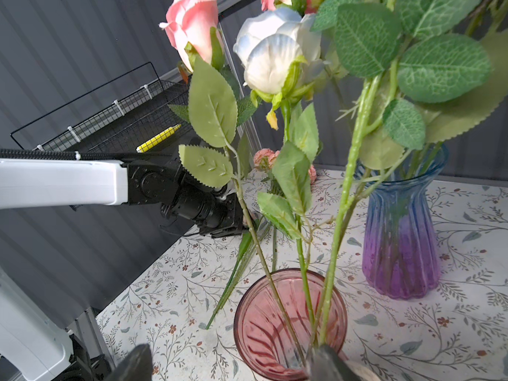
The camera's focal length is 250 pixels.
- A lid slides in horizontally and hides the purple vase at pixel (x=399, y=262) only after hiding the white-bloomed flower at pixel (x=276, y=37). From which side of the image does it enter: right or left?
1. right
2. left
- 2
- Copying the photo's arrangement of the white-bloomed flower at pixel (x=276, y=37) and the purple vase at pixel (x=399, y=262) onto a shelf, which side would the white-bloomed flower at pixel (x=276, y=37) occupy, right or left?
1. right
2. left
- 2
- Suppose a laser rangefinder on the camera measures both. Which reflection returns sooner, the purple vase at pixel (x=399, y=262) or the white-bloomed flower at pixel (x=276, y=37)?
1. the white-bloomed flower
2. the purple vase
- 1
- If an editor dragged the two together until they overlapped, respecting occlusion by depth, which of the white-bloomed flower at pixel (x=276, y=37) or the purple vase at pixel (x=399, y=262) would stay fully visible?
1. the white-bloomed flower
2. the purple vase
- 1
